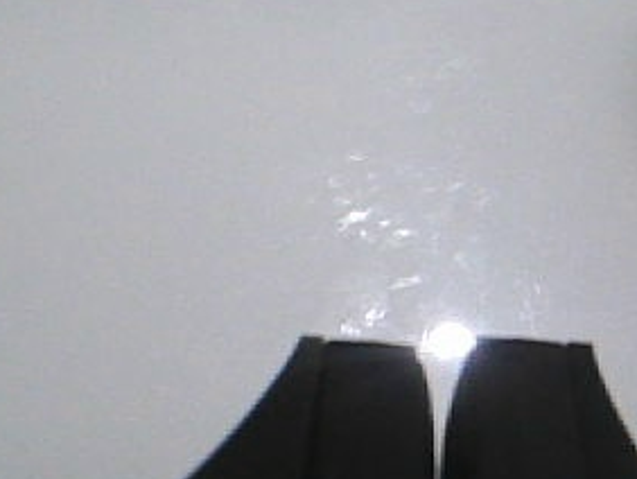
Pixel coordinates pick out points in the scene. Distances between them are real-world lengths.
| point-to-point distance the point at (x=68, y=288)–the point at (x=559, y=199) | 9.4 inches |
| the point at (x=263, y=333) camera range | 20.1 inches |
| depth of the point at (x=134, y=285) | 21.3 inches |
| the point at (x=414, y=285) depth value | 20.0 inches |
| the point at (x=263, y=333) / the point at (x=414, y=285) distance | 2.8 inches |
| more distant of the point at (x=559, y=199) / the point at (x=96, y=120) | the point at (x=96, y=120) |
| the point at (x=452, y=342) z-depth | 19.2 inches |
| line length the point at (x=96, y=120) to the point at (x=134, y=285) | 4.6 inches |
